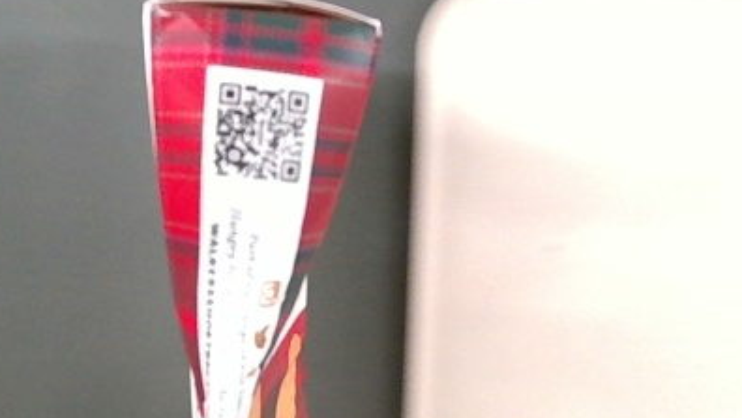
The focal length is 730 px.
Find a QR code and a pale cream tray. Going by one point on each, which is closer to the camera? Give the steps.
QR code: pixel (261, 120), depth ≈ 11.8 cm
Pale cream tray: pixel (639, 257), depth ≈ 34.7 cm
Compare the depths: 11.8 < 34.7
Answer: QR code
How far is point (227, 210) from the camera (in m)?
0.120
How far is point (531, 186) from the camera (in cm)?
33.6
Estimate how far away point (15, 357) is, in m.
0.360
